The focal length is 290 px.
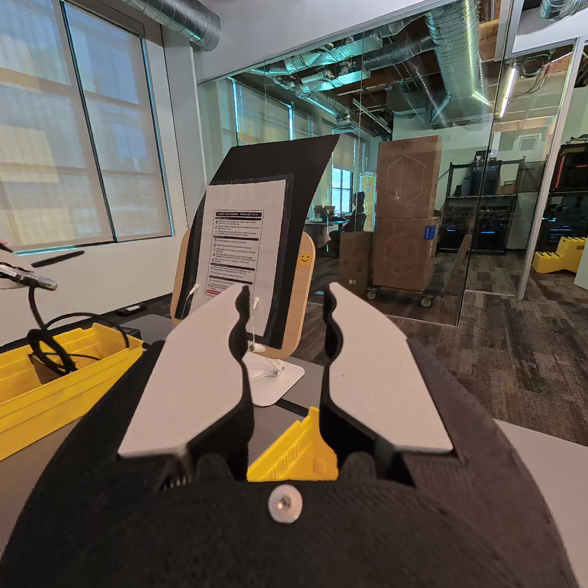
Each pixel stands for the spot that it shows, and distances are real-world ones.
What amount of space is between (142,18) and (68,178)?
184.1 cm

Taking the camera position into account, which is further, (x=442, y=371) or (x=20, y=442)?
(x=20, y=442)

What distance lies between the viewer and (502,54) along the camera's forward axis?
2.884 m

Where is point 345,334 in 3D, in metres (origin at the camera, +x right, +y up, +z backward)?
(0.017, -0.014, -0.096)

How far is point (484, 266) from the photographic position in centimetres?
490.1

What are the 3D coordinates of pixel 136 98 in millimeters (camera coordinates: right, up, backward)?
(-1679, 2081, -3134)

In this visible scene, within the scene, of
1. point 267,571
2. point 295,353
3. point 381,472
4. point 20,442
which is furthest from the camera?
point 295,353

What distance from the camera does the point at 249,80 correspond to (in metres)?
4.363

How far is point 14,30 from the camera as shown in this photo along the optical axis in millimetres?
2290

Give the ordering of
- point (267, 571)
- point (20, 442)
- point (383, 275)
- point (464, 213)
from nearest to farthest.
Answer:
point (267, 571), point (20, 442), point (383, 275), point (464, 213)

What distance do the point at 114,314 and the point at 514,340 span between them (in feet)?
12.444

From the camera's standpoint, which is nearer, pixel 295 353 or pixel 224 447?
pixel 224 447

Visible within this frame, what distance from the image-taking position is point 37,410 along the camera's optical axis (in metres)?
0.478

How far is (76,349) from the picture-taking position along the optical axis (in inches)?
27.30

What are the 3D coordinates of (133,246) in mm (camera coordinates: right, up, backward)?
(-1786, 515, -3203)

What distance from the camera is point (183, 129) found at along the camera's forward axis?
338.5 centimetres

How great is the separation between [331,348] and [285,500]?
5.7cm

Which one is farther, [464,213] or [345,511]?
[464,213]

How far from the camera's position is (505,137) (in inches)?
180.56

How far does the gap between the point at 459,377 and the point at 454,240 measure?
3495 mm

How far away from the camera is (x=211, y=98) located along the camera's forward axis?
343.2cm

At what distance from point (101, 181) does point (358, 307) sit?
360.6 centimetres

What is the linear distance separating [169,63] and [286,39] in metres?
1.435
